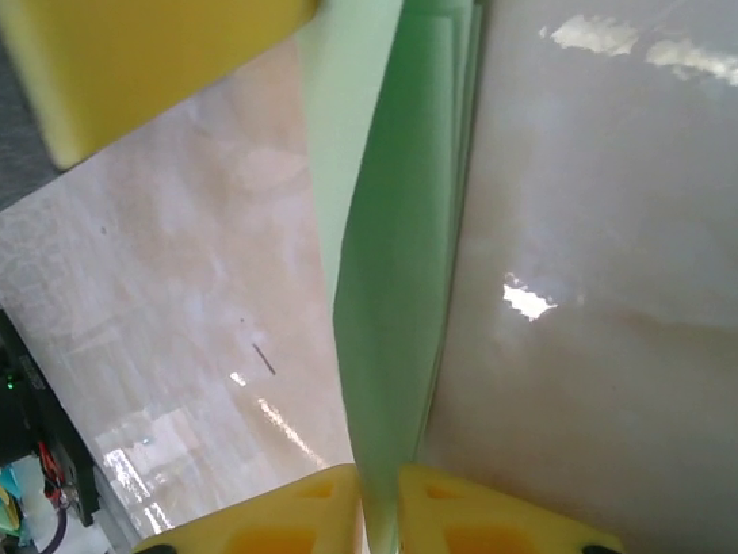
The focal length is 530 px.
[request] Is the spot at pixel column 622, row 514 further back in the scene than the spot at pixel column 33, row 312? Yes or no?
[reply] No.
[request] What's the depth of the spot at pixel column 164, row 236 in this frame? No need to be exact.
[reply] 16 cm.
[request] Okay, the spot at pixel column 543, row 11 versus the spot at pixel column 11, row 450: which one's closer to the camera?
[reply] The spot at pixel column 543, row 11.
[request] Does the spot at pixel column 450, row 218 sit beyond the 14 cm mark from the camera? Yes or no?
[reply] No.
[request] what depth is the spot at pixel column 396, row 71 at
No need to be exact.
[reply] 7 cm.
[request] dist the spot at pixel column 543, row 11 to the spot at pixel column 396, row 71? No need to be exact.
[reply] 2 cm.
[request] What's the distance between the spot at pixel column 33, row 312 and the spot at pixel column 164, row 236? No need to be exact.
[reply] 24 cm.
